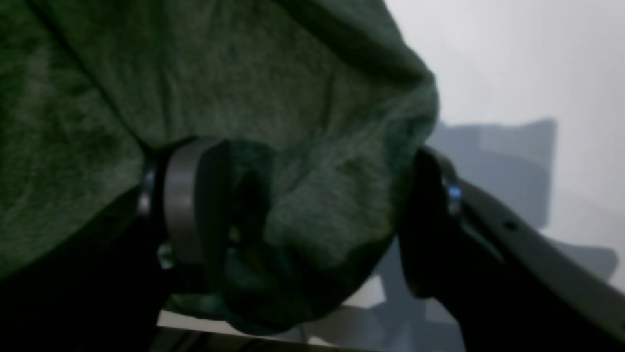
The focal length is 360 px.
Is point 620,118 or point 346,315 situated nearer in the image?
point 620,118

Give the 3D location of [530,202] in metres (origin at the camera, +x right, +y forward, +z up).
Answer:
(0.063, 0.105, -0.008)

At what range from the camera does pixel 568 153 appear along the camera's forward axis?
0.320 ft

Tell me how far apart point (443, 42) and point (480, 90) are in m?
0.016

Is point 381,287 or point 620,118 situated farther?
point 381,287

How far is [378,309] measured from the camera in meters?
0.132

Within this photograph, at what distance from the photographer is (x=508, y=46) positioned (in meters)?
0.093

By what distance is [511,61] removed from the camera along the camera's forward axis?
0.307ft

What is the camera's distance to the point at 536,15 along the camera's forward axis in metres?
0.089

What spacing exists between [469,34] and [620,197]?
0.061 metres

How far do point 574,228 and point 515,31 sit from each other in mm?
58

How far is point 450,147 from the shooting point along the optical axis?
10.3cm

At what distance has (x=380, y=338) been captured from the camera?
13.6 cm

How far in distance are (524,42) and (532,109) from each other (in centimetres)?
1.7

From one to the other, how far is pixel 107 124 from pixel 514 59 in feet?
0.402

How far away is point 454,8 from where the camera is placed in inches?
3.65

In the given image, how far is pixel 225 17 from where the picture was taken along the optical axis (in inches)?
4.41

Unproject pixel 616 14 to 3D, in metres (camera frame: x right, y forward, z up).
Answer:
(0.070, 0.085, 0.037)

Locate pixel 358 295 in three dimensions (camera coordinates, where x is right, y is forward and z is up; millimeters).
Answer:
(17, 133, -45)

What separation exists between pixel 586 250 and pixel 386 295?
6.3 cm
